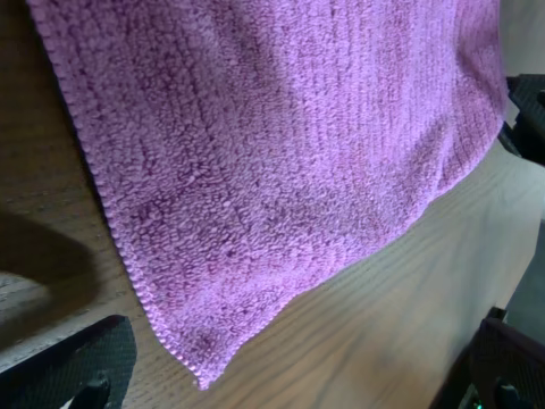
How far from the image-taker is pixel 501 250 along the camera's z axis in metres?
0.512

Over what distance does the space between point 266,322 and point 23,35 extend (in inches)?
4.88

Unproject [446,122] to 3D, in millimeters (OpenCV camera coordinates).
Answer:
(120, -57, 244)

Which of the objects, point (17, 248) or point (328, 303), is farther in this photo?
point (328, 303)

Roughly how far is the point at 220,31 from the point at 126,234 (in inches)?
2.73

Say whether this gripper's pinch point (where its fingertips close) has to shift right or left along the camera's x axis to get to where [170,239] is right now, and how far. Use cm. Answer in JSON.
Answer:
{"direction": "left", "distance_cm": 3.7}

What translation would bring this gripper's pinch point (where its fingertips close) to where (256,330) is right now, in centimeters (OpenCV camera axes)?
(-1.3, 1.8, 5.8)

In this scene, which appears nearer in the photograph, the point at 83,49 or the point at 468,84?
the point at 83,49

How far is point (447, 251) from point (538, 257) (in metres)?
3.223

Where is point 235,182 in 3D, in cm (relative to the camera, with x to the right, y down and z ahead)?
(-1.2, -0.8, 12.9)

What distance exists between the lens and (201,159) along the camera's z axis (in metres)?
0.119

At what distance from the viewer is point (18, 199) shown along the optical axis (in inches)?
3.55

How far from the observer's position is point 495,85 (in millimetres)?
259

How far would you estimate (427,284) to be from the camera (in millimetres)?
305

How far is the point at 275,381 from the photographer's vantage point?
17.5 cm

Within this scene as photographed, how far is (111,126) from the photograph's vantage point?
0.328 ft

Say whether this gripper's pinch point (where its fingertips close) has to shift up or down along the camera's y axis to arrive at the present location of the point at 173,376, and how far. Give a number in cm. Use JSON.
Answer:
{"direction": "down", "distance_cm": 2.7}

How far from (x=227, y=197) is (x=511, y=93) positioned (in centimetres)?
20.3

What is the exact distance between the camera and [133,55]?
0.335 ft

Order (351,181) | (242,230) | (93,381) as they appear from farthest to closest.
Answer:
(351,181)
(242,230)
(93,381)

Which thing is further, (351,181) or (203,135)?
(351,181)

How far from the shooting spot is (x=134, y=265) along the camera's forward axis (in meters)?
0.109

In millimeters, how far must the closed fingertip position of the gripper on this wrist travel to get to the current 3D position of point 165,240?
49

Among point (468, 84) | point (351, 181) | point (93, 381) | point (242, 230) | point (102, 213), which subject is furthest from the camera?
point (468, 84)

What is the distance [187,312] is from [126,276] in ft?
0.078

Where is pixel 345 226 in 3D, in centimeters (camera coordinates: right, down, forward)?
(3.4, 1.0, 17.0)

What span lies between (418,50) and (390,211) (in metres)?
0.093
